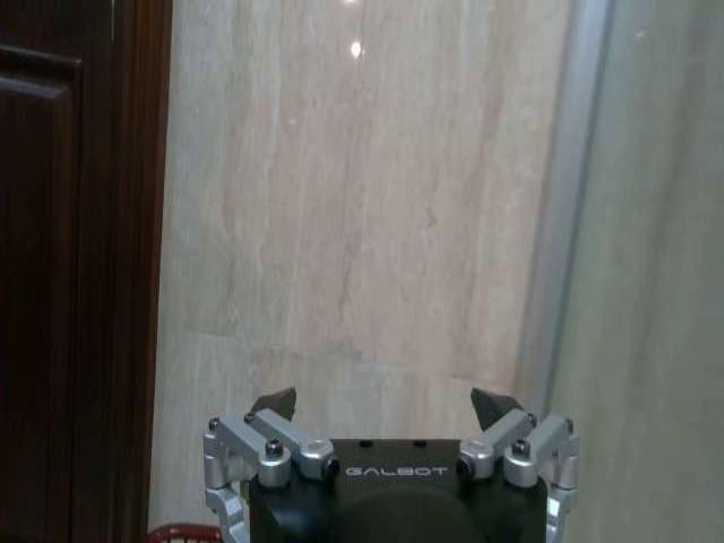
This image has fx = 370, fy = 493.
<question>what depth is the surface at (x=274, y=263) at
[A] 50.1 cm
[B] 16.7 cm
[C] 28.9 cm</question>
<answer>A</answer>
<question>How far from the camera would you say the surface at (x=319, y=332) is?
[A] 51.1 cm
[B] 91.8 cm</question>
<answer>A</answer>
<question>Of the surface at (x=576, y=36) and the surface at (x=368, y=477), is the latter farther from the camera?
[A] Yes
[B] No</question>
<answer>B</answer>
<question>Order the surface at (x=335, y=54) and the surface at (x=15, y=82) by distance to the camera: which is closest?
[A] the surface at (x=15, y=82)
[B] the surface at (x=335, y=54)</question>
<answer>B</answer>
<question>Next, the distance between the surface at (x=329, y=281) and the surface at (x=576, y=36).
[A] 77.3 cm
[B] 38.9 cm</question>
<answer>B</answer>
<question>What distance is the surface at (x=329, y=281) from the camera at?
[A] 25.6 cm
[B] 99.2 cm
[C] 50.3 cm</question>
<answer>C</answer>
